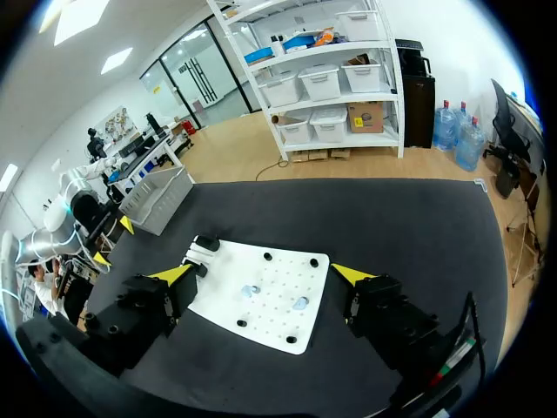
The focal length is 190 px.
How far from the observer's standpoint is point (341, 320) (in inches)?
7.74

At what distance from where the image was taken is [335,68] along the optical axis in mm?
979

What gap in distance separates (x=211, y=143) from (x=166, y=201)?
2.962m

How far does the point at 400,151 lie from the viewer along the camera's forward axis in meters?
1.270

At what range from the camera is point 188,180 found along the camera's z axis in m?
0.577

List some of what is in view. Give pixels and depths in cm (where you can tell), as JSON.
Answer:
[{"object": "grey crate", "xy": [157, 192]}, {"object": "earbuds", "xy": [250, 290], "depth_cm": 24.9}]

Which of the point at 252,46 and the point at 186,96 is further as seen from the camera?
the point at 186,96

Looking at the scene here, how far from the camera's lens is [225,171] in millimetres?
2198

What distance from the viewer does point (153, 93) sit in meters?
3.572

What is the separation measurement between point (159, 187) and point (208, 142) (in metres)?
2.814

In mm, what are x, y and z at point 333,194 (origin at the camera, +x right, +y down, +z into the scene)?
(130, -17, 349)

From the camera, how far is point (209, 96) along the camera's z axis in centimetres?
345.4

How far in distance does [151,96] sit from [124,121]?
107.9cm

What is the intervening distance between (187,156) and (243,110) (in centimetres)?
150.6

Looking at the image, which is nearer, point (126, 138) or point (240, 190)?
point (240, 190)

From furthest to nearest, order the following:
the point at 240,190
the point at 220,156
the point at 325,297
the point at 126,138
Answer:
the point at 126,138, the point at 220,156, the point at 240,190, the point at 325,297

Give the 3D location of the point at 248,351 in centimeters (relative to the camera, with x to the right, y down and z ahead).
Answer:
(-2.8, 21.9, 20.6)

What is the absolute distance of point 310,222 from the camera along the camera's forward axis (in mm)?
327
